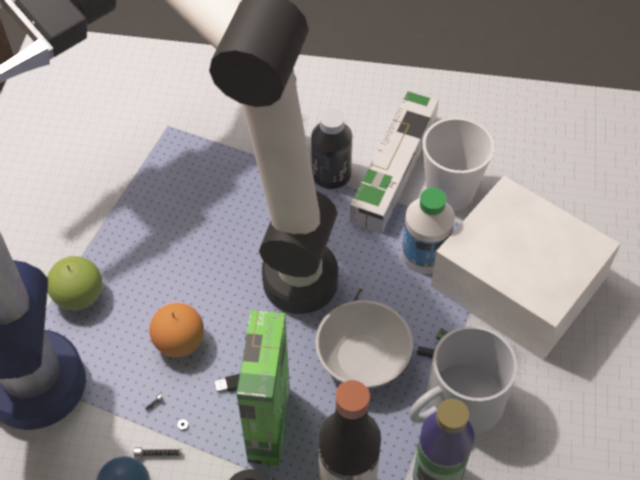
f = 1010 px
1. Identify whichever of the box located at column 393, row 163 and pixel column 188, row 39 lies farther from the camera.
pixel column 188, row 39
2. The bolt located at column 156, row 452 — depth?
about 1.102 metres
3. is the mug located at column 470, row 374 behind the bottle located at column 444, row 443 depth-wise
yep
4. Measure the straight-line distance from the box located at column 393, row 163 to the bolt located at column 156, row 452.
about 0.464 metres
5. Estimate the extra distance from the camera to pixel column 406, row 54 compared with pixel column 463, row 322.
about 1.121 metres
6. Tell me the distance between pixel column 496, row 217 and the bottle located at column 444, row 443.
about 0.322 metres
